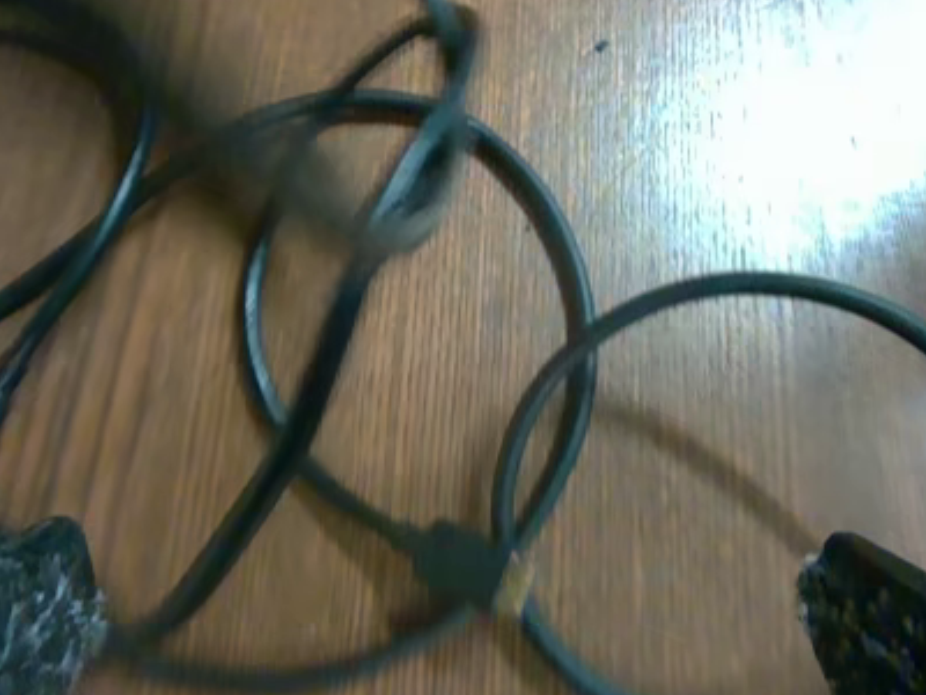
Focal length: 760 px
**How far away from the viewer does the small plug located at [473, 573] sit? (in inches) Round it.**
Maybe 7 inches.

